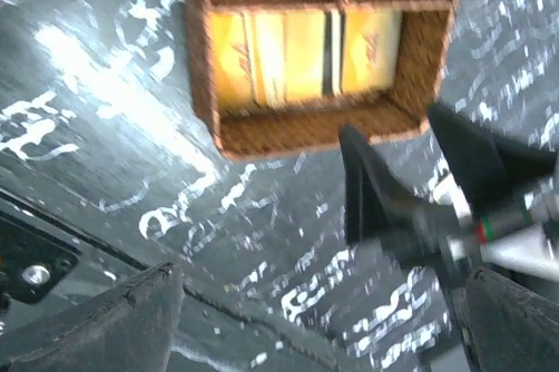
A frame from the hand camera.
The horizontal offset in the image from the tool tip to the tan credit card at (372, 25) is 40 mm right.
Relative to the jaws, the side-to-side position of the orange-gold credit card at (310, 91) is 16 mm left.
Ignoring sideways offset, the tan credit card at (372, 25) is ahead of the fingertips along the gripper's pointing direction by 319 mm.
